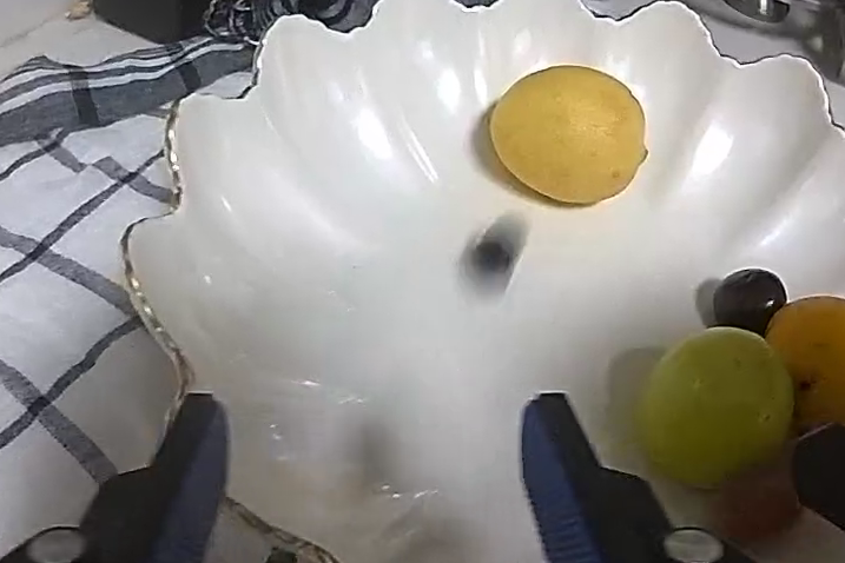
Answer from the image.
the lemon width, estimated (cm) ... 6
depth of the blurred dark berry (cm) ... 27
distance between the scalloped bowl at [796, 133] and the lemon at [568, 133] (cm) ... 11
